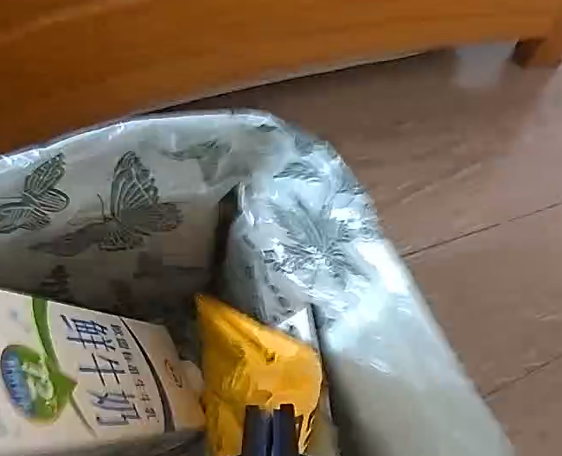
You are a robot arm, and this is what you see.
Prompt: Kindly provide the distance between the spot at (335, 230) and the spot at (520, 67). [centimetres] Digits only.
Response: 55.4

Prompt: Let me know the depth of the spot at (335, 230). [centimetres] Digits only.
Response: 22.5

Prompt: Which object, the spot at (561, 125) or the spot at (114, 364), has more distance to the camera?
Response: spot at (561, 125)

Prompt: What's the straight distance from the spot at (561, 125) over to the spot at (316, 215), in centimetres? Digits only.
Response: 51.1

